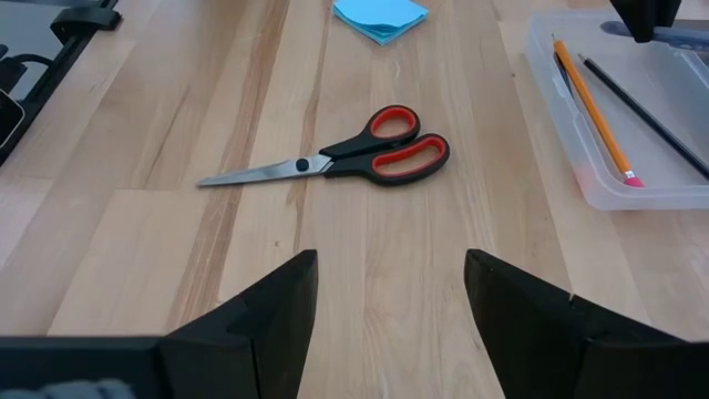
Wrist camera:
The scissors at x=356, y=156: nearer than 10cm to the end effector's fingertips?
No.
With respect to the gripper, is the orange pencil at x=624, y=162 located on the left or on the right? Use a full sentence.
With respect to the fingers, the orange pencil at x=624, y=162 is located on the right.
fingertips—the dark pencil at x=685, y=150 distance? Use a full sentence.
Right now, the dark pencil at x=685, y=150 is 33.3cm from the gripper tips.
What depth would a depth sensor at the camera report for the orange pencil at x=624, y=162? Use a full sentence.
The z-distance from the camera to the orange pencil at x=624, y=162 is 28.7cm.
